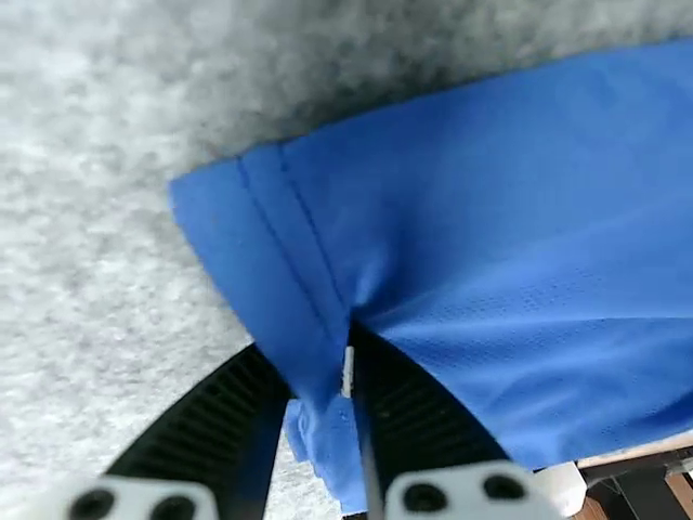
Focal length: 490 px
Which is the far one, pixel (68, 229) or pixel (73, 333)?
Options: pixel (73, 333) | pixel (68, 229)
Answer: pixel (73, 333)
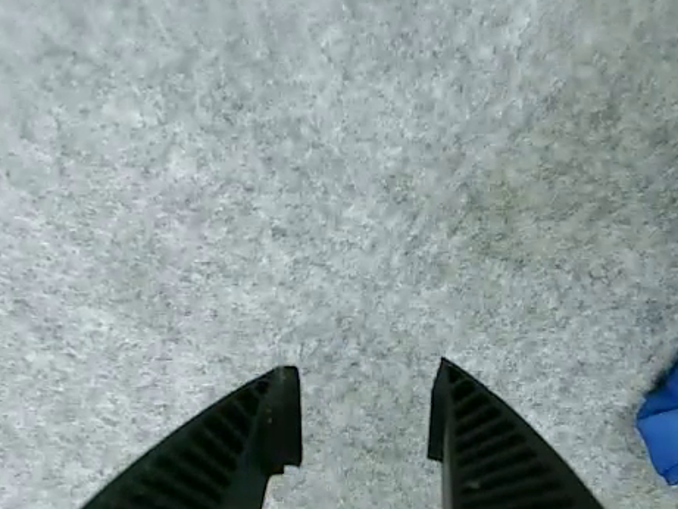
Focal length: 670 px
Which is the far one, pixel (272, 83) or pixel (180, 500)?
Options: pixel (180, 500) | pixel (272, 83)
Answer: pixel (272, 83)
